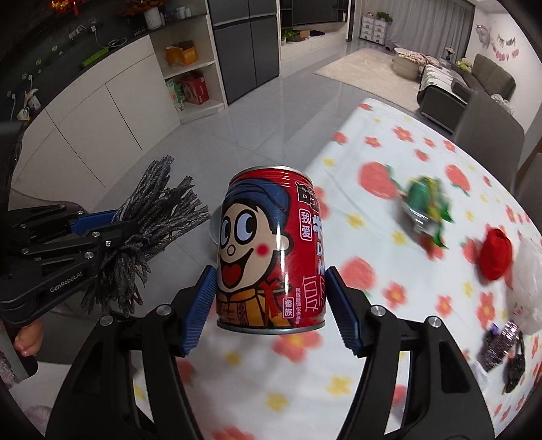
More than 8 cm wide: is that true of the red cartoon drink can at (271, 278)? Yes or no?
Answer:
no
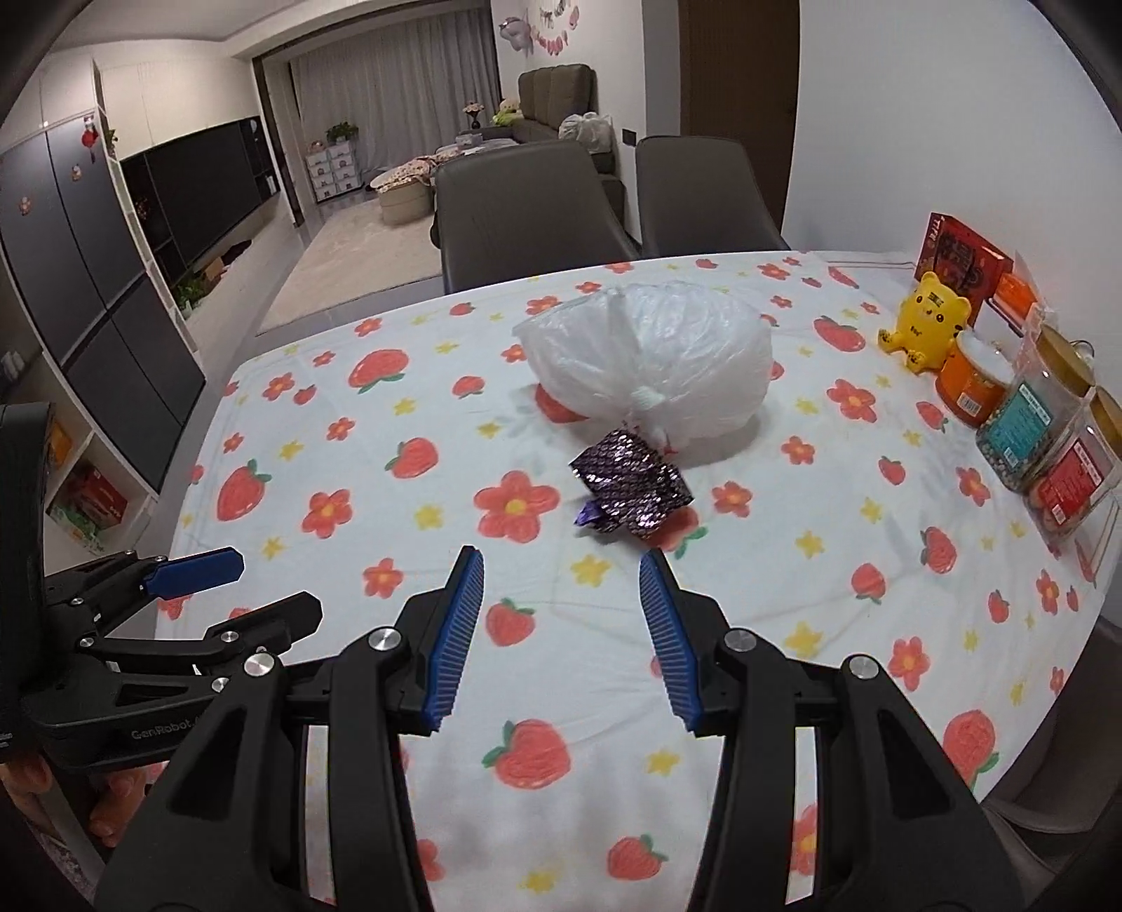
More than 20 cm wide: is that true of the white plastic bag at (675, 359)? Yes or no?
Answer:
no
